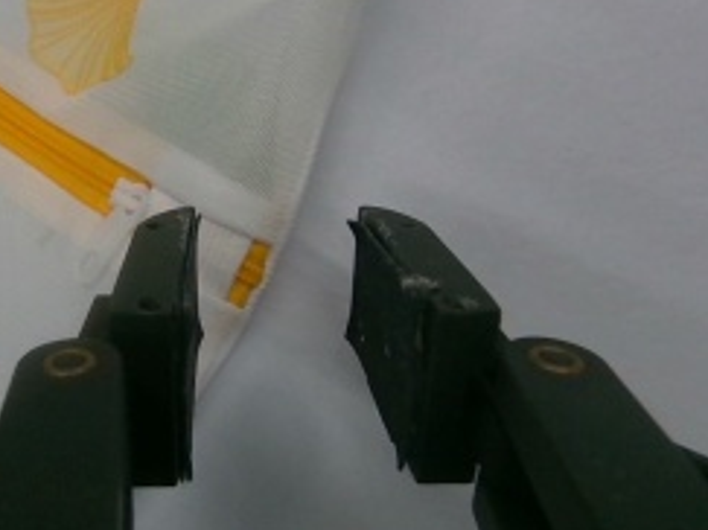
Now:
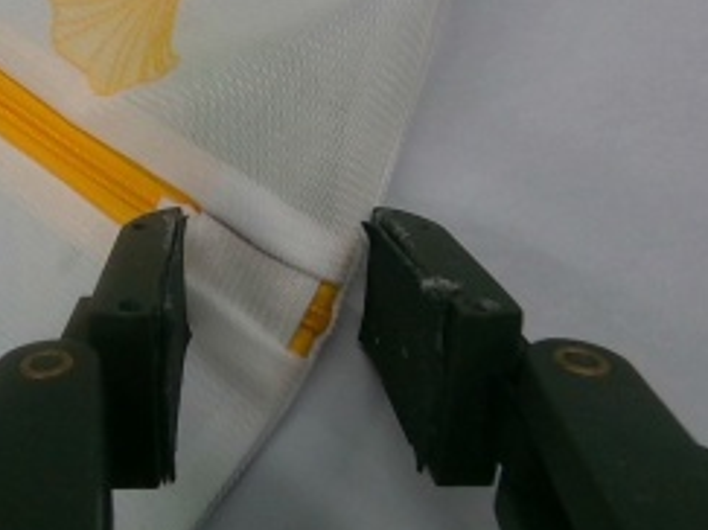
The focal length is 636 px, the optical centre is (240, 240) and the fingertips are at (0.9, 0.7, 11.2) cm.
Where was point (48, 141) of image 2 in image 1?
[25, 136]
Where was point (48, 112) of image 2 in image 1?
[25, 111]
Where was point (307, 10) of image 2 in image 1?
[247, 14]
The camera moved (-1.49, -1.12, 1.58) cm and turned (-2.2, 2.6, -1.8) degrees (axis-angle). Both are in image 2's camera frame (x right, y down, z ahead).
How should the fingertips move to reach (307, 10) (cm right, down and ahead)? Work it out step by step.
Same point in image 1: (247, 14)
Lens distortion: small
Corrected for the turn = (247, 14) rotated by (2.2, -2.6, 1.8) degrees = (226, -14)
Parallax in x = 226 - 307 = -81 px
Pixels from centre = 226 - 240 = -14 px
Depth = (focal length * move right - pixels from centre * move ahead) / parallax = (636 * (-1.49) - (-14) * 1.58) / (-81) = (-947.64 - (-22.12)) / (-81) = -925.52 / (-81) = 11.4 cm
Right of the camera = (x - centre x) * depth / focal length = (307 - 240) * 11.4 / 636 = 1.2 cm
Down from the camera = (y - centre y) * depth / focal length = (10 - 240) * 11.4 / 636 = -4.1 cm
Offset = (right, down, depth) - fingertips = (1.2, -4.1, 11.4) - (0.9, 0.7, 11.2) = (0.3, -4.8, 0.2) cm
Between the fingers? no
